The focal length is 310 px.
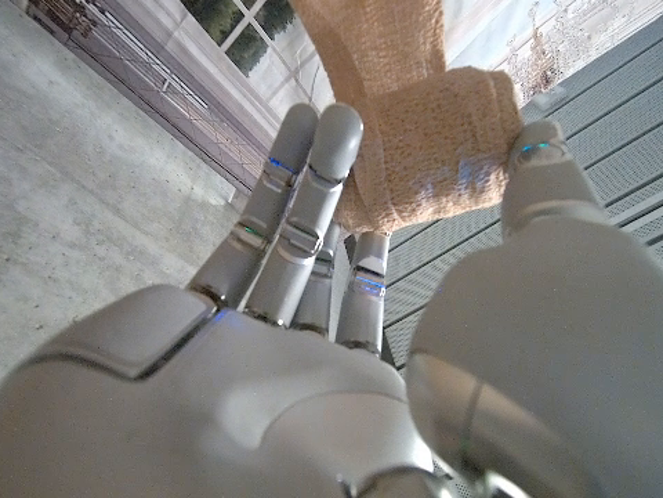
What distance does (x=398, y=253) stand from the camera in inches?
67.33

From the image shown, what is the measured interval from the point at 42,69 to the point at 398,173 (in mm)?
822

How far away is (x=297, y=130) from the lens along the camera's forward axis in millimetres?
110

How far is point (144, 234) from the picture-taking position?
2.024 ft

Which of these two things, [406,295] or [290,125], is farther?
[406,295]

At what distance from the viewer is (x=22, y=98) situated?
0.538 m

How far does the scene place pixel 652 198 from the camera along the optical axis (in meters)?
1.164

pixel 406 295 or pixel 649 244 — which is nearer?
pixel 649 244

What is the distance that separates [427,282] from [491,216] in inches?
16.63

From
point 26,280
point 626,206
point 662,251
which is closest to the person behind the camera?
point 26,280

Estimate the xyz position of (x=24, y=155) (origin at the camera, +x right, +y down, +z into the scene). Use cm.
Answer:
(-49.0, -13.7, 48.9)

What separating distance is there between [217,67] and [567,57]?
2.535ft

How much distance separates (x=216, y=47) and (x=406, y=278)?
126.1cm

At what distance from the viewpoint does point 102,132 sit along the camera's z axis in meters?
0.663

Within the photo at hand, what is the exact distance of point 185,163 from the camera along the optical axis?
34.37 inches

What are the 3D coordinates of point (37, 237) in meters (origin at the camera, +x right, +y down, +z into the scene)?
(-0.430, -0.015, 0.445)

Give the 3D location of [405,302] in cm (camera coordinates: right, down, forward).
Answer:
(36.7, 24.7, 152.5)

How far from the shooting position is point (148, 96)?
637 millimetres

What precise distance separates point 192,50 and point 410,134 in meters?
0.676

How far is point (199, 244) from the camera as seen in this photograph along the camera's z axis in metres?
0.755

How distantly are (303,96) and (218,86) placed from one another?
182 mm

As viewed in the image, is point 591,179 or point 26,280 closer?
point 26,280

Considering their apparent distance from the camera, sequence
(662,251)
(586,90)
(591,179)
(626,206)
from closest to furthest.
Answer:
(662,251) → (626,206) → (591,179) → (586,90)
